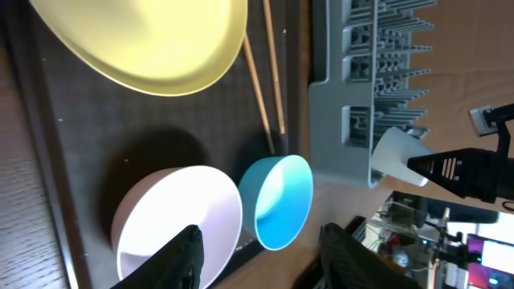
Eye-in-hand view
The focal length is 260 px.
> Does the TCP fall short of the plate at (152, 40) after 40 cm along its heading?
no
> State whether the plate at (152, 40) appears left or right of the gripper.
left
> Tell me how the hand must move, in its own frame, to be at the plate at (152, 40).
9.0 cm to the left, 5.5 cm up, 16.6 cm forward
